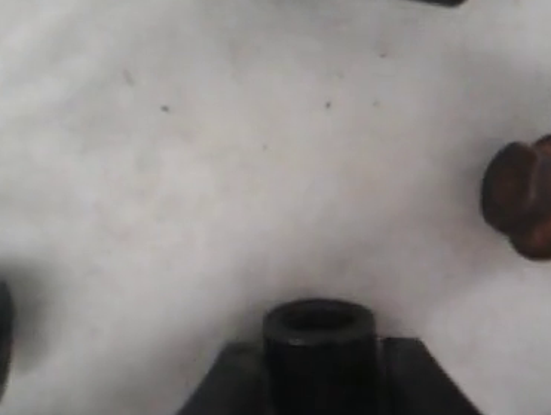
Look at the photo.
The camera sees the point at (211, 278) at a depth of five inches.
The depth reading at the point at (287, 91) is four inches.
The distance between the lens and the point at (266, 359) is four inches.
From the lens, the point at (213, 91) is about four inches away.
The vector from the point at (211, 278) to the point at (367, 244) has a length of one inch.
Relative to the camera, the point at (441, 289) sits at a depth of five inches.
